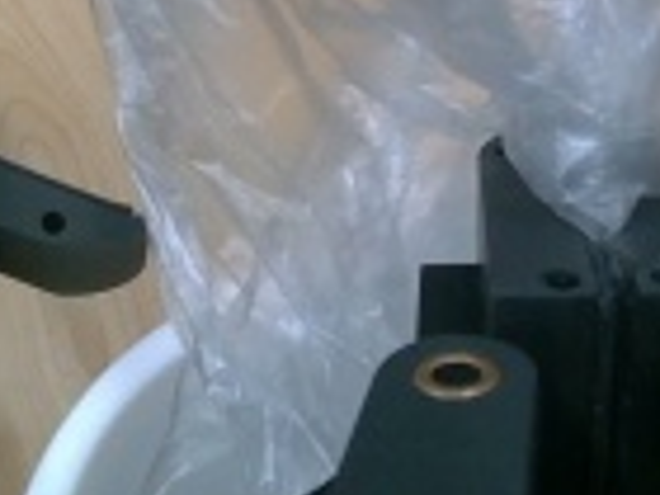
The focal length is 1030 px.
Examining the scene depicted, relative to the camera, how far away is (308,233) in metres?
0.123

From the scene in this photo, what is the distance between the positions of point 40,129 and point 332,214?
0.924 feet

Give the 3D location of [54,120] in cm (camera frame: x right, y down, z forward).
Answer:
(-9.7, -4.7, 38.3)

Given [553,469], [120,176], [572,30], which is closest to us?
[553,469]

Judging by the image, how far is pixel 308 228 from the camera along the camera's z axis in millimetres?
123

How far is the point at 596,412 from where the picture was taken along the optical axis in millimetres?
83

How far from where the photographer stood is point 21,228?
14.0cm

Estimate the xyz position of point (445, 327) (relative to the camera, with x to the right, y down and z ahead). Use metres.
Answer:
(0.010, 0.007, 0.088)

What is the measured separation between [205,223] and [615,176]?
50 mm

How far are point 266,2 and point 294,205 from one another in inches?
0.94

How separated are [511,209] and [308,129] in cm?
3.6

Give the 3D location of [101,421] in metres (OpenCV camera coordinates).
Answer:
(-0.025, 0.019, 0.122)

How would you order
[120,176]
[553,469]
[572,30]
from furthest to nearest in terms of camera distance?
[120,176] > [572,30] > [553,469]

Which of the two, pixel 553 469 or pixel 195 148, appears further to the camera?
pixel 195 148

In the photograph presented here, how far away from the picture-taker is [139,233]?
0.130m

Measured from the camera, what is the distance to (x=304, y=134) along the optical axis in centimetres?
12.3

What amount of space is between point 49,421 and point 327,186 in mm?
218

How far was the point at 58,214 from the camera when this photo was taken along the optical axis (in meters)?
0.141

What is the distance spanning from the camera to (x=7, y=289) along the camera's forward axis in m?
0.346

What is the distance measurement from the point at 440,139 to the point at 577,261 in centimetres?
3.8

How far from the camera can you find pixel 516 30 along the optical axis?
0.111 metres

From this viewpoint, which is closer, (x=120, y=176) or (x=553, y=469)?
(x=553, y=469)
